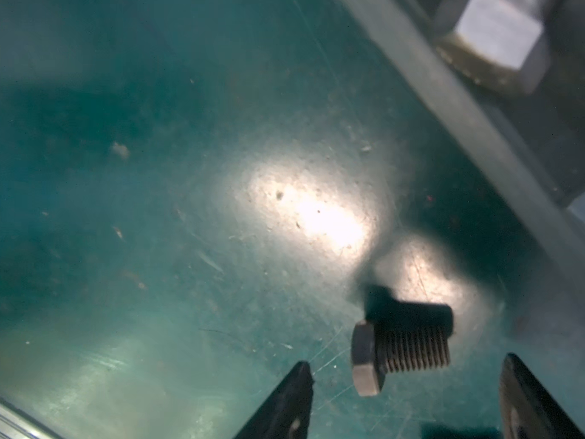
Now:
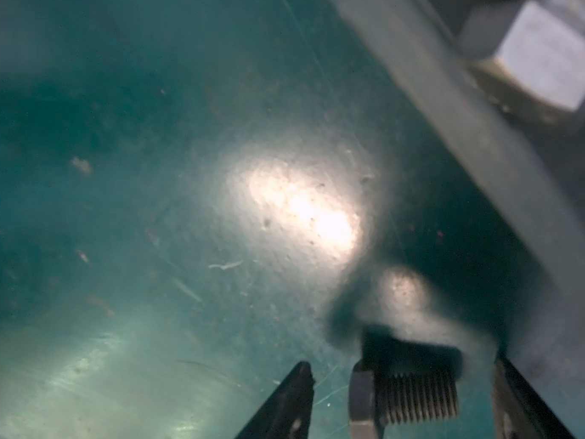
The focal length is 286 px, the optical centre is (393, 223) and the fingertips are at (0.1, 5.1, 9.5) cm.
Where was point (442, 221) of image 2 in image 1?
[431, 186]
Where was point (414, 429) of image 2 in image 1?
[412, 386]
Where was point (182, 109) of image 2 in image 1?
[208, 96]
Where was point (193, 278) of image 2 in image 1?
[214, 249]
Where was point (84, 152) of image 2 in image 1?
[123, 138]
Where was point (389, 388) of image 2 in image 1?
[387, 339]
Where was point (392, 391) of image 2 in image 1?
[390, 341]
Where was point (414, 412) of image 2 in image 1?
[410, 361]
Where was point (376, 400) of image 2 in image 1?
[376, 349]
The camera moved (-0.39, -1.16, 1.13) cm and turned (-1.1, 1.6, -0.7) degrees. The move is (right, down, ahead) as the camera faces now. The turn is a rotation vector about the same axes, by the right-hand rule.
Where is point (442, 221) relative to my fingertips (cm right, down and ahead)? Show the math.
In image 1: (431, 186)
Lens distortion: small
With the camera's turn undone = (431, 186) rotated by (1.1, -1.6, 0.7) degrees = (423, 181)
Disparity in y = 181 - 221 = -40 px
Pixels from centre = 181 - 223 = -42 px
Depth = (focal length * move down - pixels from centre * move ahead) / disparity = (286 * (-1.16) - (-42) * 1.13) / (-40) = (-331.76 - (-47.46)) / (-40) = -284.3 / (-40) = 7.1 cm
Right of the camera = (x - centre x) * depth / focal length = (442 - 393) * 7.1 / 286 = 1.2 cm
Down from the camera = (y - centre y) * depth / focal length = (221 - 223) * 7.1 / 286 = 0.0 cm
Offset = (right, down, depth) - fingertips = (1.2, 0.0, 7.1) - (0.1, 5.1, 9.5) = (1.1, -5.1, -2.4) cm
Would closing now pinch that exact spot? no
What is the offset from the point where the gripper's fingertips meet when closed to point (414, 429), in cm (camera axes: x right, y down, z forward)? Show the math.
In image 1: (412, 386)
Lens distortion: small
With the camera's turn undone = (412, 386) rotated by (1.1, -1.6, 0.7) degrees = (402, 379)
Disparity in y = 379 - 429 = -50 px
Pixels from centre = 379 - 223 = 156 px
Depth = (focal length * move down - pixels from centre * move ahead) / disparity = (286 * (-1.16) - 156 * 1.13) / (-50) = (-331.76 - 176.28) / (-50) = -508.04 / (-50) = 10.2 cm
Right of the camera ≈ 0.7 cm
Down from the camera ≈ 6.9 cm
Offset = (right, down, depth) - fingertips = (0.7, 6.9, 10.2) - (0.1, 5.1, 9.5) = (0.6, 1.8, 0.7) cm
Would closing now pinch that exact spot? no
